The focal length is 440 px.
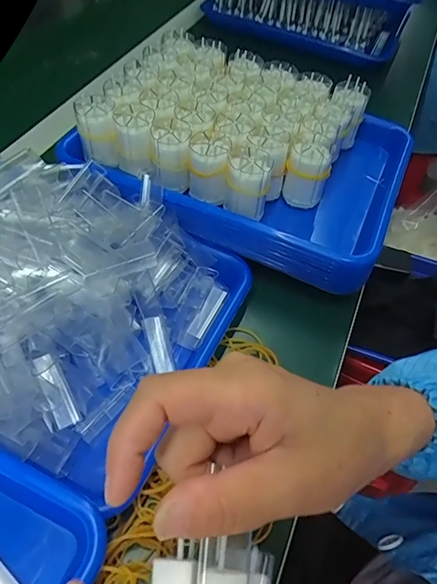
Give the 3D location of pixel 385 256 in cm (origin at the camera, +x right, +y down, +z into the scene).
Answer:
(28.8, -6.2, 76.4)

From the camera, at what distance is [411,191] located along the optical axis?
143.8 centimetres

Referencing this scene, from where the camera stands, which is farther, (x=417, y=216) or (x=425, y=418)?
(x=417, y=216)

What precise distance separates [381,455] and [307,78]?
429mm

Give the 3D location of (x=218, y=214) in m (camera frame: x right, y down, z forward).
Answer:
(0.000, -0.070, 0.400)

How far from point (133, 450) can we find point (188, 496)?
26mm

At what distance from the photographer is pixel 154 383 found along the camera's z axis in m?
0.167

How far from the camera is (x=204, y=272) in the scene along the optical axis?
1.317 feet

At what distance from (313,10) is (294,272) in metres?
0.553

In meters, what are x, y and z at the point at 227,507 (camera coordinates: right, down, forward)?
(0.003, 0.078, 0.161)

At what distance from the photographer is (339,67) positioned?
713 mm

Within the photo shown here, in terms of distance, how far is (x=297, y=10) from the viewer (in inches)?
28.69

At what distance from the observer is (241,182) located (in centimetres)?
38.8

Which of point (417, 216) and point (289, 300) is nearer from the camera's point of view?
point (289, 300)

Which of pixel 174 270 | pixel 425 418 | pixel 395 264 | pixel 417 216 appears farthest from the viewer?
pixel 417 216

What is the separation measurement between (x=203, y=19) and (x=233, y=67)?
372mm

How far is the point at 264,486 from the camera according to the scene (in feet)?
0.554

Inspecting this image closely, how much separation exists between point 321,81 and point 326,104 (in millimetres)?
50

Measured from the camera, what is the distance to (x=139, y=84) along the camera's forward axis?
45.6cm

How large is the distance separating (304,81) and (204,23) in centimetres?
40.8

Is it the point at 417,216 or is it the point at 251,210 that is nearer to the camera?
the point at 251,210

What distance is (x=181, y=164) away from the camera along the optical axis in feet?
1.362

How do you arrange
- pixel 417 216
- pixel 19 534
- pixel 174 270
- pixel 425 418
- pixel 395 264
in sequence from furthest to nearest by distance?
pixel 417 216 → pixel 395 264 → pixel 174 270 → pixel 19 534 → pixel 425 418
